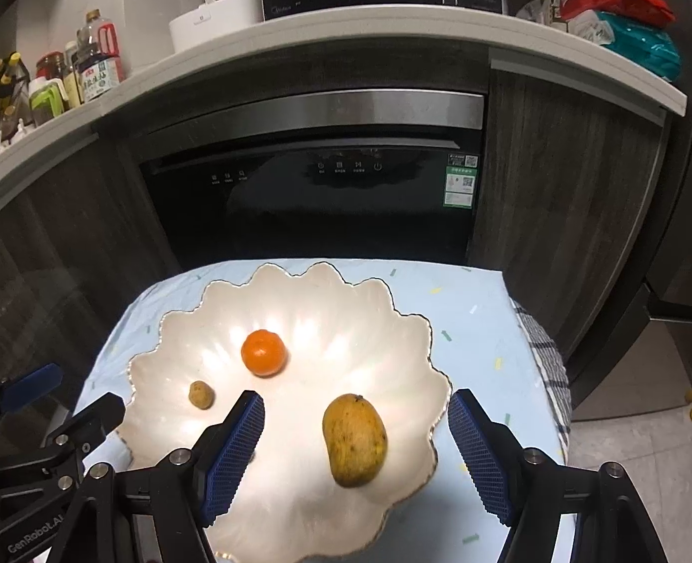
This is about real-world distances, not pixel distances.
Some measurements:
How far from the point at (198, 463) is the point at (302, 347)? approximately 243 millimetres
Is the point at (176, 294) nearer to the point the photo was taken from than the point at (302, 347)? no
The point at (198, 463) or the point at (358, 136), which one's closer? the point at (198, 463)
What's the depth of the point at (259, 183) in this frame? approximately 463 millimetres
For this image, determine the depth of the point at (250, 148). approximately 427 millimetres
